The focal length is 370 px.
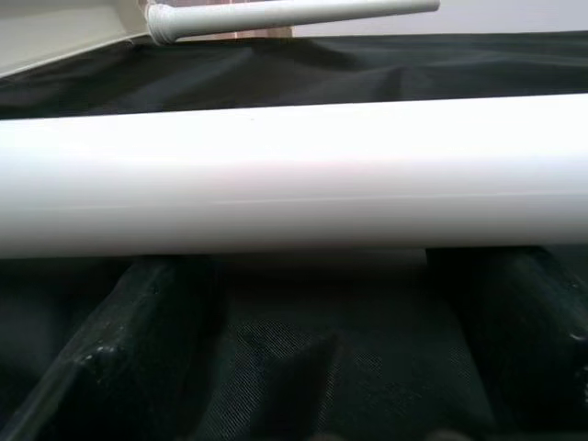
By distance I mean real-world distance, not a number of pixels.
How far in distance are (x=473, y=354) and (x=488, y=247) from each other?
2.3 centimetres

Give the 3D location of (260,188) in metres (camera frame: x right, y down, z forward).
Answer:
(-0.006, -0.005, 0.065)

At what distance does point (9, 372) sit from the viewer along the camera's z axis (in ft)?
0.275

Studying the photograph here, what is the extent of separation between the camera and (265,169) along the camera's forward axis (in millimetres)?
64

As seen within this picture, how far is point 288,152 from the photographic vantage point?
0.211ft

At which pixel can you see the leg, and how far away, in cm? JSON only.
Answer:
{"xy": [294, 175], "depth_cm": 6.4}

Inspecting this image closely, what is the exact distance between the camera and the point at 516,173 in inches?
2.43

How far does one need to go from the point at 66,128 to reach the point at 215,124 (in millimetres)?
30

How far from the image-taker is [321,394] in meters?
0.079

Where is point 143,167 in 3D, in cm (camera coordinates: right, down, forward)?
(-2.7, -0.9, 6.5)

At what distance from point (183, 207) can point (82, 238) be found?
0.072 ft

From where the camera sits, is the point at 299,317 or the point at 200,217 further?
the point at 299,317

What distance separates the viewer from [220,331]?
9.2 cm

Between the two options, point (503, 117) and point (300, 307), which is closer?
point (503, 117)

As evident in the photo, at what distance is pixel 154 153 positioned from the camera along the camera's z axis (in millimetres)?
66

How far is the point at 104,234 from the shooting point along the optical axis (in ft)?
0.227

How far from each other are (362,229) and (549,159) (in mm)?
33

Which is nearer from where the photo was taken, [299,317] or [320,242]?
[320,242]
